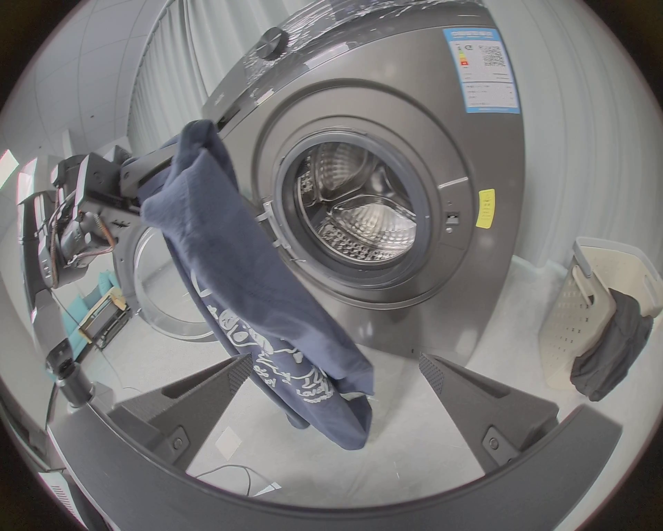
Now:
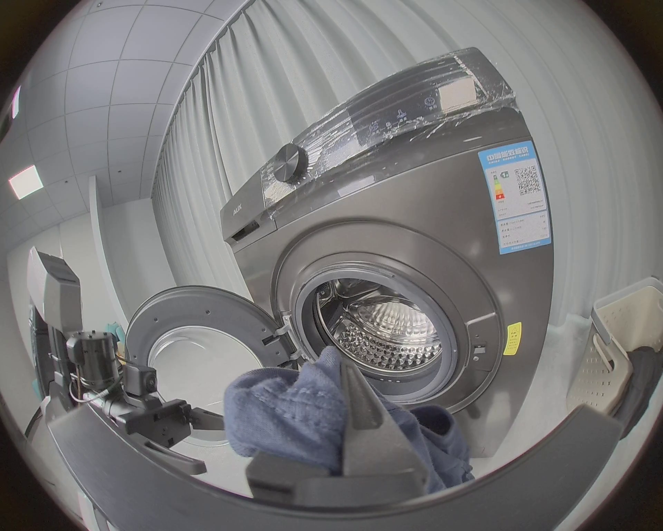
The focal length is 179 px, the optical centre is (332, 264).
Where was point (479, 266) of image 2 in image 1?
[448, 123]
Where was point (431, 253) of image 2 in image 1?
[402, 110]
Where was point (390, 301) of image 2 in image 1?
[372, 202]
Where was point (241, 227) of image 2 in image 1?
[223, 114]
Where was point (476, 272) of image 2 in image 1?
[445, 129]
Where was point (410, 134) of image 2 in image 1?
[380, 12]
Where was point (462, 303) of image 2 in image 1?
[433, 163]
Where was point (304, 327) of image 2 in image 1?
[284, 212]
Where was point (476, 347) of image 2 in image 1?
[449, 216]
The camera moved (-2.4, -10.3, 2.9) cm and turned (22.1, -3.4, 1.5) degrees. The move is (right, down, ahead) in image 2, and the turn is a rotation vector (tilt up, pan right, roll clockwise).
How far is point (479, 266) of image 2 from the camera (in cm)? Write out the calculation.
Match in image 1: (448, 123)
Lens distortion: too large to triangulate
Depth ~ 16.9 cm
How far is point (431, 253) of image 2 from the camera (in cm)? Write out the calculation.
Match in image 1: (402, 110)
Lens distortion: too large to triangulate
Depth ~ 19.8 cm
